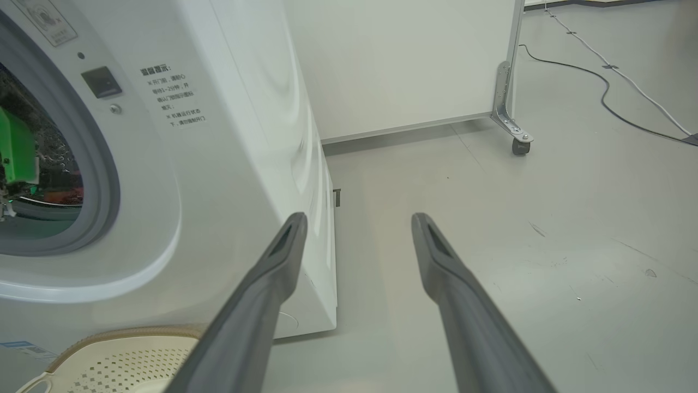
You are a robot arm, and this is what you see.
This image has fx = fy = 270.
Q: what is the distance from camera to the castor at (x=521, y=146) minus the distance to the washing machine at (x=229, y=164)
Use centimetres.
A: 50.5 centimeters
Q: I'd like the distance from the camera to the spot at (x=101, y=355). Use centimetres.
A: 39.3 centimeters
Q: Please verify whether the lens is less than 33 centimeters from the spot at (x=569, y=251). Write 1 for yes and 0 for no.
A: 0
Q: As seen in the photo, which lies farther from the camera: the spot at (x=396, y=40) or the spot at (x=80, y=280)?
A: The spot at (x=396, y=40)
Q: Now find how far the washing machine at (x=229, y=164) is from the spot at (x=101, y=355). Use centimetres.
A: 41.3 centimeters
Q: Now determine: the spot at (x=58, y=320) or the spot at (x=353, y=268), which is farther from the camera?
A: The spot at (x=353, y=268)
Q: The spot at (x=458, y=152): more than 100 centimeters from the lens or not? Write 1 for yes and 0 for no.
A: 0
Q: How distant is the castor at (x=521, y=146) from the spot at (x=80, y=280) in centimetres?
A: 96.7 centimeters
